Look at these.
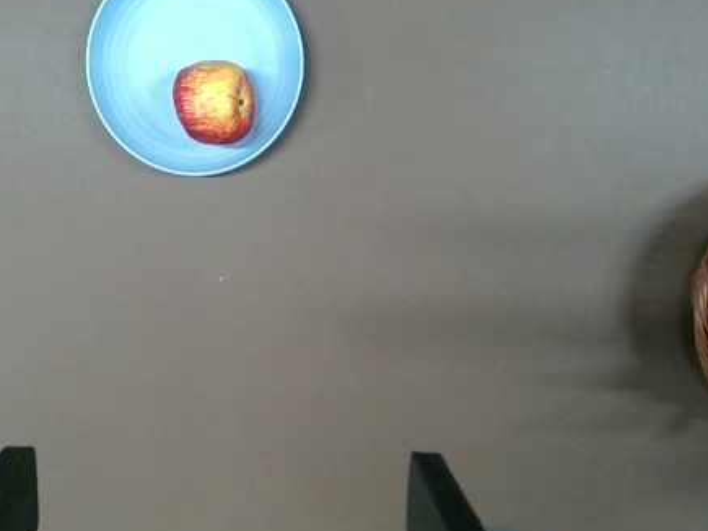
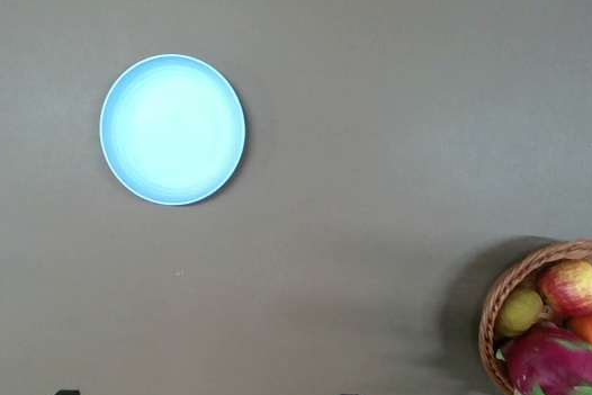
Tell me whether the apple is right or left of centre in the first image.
left

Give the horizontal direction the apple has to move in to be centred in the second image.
left

